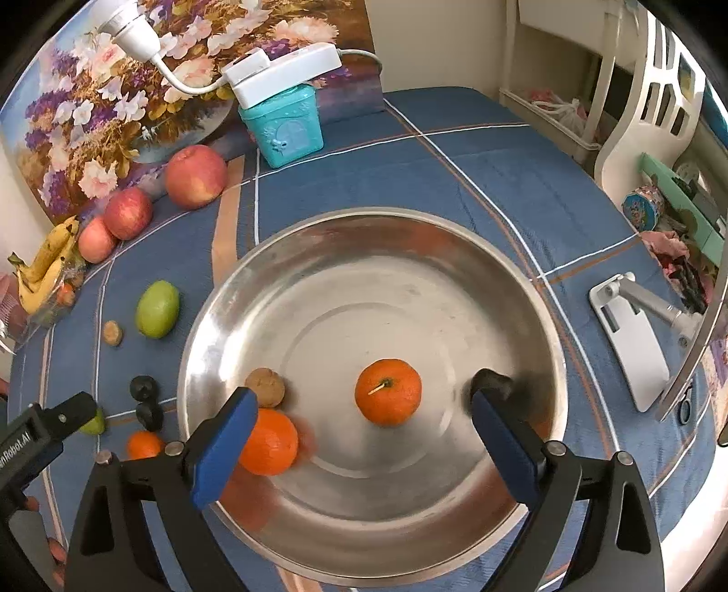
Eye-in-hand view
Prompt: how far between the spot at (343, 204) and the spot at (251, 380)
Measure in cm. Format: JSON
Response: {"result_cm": 15.4}

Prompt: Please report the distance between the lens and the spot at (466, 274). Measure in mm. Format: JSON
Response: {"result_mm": 171}

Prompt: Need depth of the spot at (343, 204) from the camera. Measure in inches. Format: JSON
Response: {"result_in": 8.7}

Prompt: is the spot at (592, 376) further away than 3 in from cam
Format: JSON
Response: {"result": true}

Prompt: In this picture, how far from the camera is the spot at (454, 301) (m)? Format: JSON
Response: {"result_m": 0.176}

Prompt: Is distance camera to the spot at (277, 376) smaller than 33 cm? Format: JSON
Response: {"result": true}

